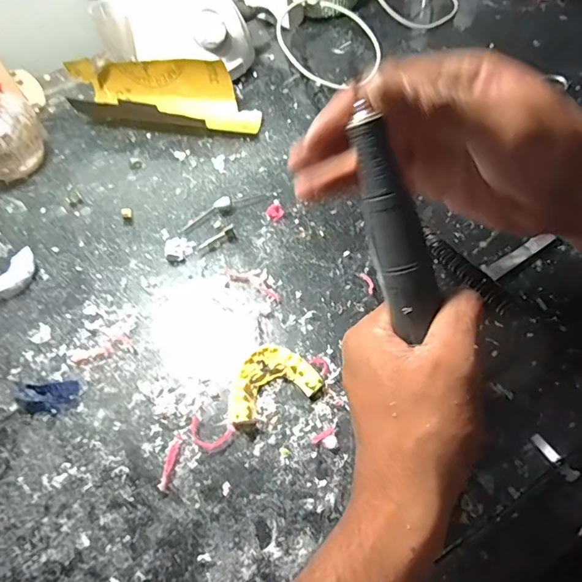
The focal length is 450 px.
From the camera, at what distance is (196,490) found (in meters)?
0.271

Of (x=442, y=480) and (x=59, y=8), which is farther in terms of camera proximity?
(x=59, y=8)

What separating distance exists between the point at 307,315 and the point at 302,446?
0.092 m

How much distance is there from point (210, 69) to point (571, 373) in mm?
401

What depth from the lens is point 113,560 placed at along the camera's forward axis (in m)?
0.255

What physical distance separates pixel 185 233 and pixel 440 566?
0.294m

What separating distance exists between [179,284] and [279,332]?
0.092 meters

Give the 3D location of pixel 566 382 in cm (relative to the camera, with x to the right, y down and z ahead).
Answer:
(17.9, 6.0, 29.2)

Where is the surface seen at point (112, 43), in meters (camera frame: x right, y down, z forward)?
(-0.181, -0.251, 0.455)

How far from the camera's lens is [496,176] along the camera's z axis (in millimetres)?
212

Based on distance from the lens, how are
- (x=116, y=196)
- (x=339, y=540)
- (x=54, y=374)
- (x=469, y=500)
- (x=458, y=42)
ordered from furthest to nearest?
(x=458, y=42) → (x=116, y=196) → (x=54, y=374) → (x=469, y=500) → (x=339, y=540)

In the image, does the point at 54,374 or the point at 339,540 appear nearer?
the point at 339,540

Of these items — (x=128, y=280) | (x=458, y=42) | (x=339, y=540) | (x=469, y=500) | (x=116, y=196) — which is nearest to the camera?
(x=339, y=540)

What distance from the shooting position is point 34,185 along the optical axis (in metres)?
0.418

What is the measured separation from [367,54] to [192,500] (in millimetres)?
460

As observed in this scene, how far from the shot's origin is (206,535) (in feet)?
0.847

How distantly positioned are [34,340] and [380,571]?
0.279 m

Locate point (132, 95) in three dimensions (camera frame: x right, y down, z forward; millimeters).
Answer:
(-167, -205, 469)

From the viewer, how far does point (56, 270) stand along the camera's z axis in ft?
1.196

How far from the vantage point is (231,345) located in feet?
1.049

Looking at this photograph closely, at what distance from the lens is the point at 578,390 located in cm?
28.9

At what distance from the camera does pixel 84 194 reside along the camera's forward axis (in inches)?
16.06

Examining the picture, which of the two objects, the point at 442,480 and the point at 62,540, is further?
the point at 62,540
